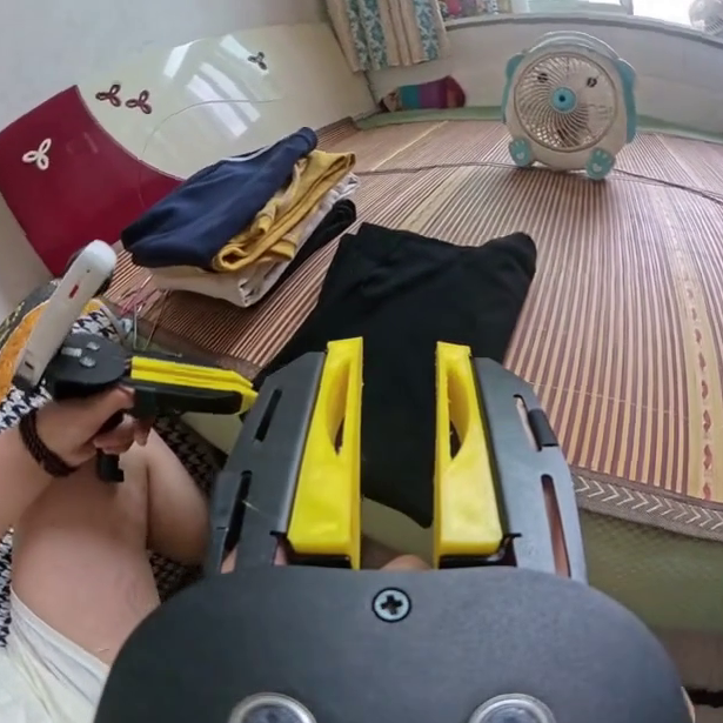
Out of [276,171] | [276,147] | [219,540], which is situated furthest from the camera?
[276,147]

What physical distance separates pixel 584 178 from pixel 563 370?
57.6 centimetres

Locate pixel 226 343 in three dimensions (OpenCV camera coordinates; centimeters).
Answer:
(-21.3, -2.7, 49.9)

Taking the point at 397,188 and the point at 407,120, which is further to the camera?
the point at 407,120

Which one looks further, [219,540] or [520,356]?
[520,356]

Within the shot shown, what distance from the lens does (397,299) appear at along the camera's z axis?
41.9cm

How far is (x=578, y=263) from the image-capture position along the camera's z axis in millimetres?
380

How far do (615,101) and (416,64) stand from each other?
1434mm

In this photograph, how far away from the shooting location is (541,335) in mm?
328

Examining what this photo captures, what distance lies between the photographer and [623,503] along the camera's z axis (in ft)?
0.637

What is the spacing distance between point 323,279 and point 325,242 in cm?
12.7

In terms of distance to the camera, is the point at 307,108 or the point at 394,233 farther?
the point at 307,108

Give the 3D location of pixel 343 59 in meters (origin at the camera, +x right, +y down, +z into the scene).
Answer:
(-0.155, -1.643, 1.358)

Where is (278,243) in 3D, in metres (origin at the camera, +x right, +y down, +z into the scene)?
(-0.128, -0.174, 0.470)

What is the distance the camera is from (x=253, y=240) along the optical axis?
45.6cm

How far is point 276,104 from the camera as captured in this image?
1.157 meters

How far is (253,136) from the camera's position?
3.663ft

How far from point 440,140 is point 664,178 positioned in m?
0.757

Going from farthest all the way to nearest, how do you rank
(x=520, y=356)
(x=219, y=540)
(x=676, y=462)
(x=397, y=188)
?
(x=397, y=188) > (x=520, y=356) > (x=676, y=462) > (x=219, y=540)

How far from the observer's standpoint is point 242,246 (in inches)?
17.65

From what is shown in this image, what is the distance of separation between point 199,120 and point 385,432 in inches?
50.22

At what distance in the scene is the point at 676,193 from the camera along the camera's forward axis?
425 millimetres

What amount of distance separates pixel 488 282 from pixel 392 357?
0.162 m
